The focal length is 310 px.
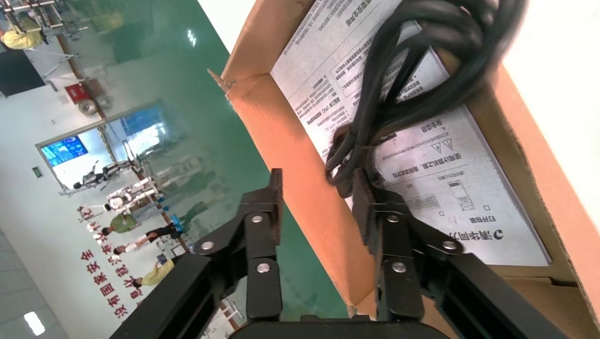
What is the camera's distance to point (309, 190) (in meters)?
0.285

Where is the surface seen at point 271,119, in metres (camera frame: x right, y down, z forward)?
(-0.026, -0.046, 0.286)

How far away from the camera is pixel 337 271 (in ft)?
0.940

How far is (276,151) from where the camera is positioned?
28.3cm

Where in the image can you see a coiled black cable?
(410,63)

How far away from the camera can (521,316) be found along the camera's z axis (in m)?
0.077

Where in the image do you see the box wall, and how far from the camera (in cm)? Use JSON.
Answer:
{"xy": [272, 130], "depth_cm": 28.5}

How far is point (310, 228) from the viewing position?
0.925ft

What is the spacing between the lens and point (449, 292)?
0.100m

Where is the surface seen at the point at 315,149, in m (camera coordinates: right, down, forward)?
(0.014, -0.019, 0.293)

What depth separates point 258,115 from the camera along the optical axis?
0.283 meters

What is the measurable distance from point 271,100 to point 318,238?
135 millimetres

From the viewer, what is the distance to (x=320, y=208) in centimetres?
28.5
